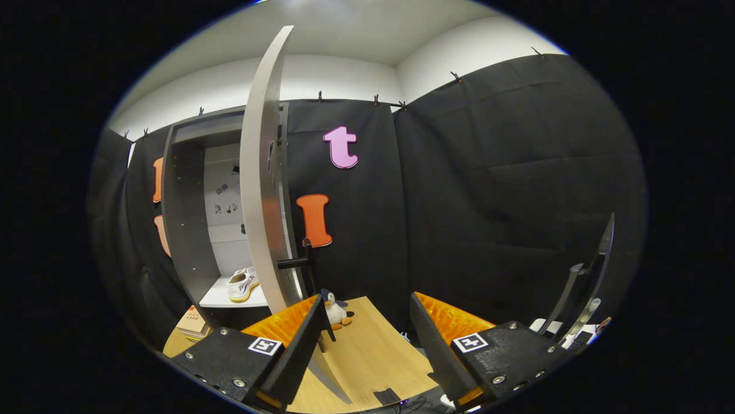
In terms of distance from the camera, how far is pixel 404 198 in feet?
4.153

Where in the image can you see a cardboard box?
[191, 321]

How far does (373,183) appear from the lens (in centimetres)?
117.0

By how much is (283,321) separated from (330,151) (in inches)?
44.53

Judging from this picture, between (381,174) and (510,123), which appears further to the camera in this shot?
(381,174)

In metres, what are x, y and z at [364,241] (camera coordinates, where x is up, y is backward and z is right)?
(-0.238, -1.150, -0.018)

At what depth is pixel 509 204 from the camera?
27.01 inches

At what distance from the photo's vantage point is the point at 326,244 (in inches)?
42.91

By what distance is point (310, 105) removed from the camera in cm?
106.7

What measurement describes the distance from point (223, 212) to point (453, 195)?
109.0cm

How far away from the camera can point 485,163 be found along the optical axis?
76.0 cm

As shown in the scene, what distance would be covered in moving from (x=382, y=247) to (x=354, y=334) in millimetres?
645

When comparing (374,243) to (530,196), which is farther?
(374,243)

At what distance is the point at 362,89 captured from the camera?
3.905 ft

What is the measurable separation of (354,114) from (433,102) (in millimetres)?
515

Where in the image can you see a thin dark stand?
(587, 280)

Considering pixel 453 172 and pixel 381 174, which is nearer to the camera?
pixel 453 172

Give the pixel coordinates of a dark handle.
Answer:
(292, 263)

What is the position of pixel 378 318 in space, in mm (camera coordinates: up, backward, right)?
(-606, -784, 54)

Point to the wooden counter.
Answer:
[369,356]

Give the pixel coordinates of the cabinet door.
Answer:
(260, 191)

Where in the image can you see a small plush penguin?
(335, 310)

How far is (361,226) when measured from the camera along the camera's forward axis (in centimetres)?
114.8
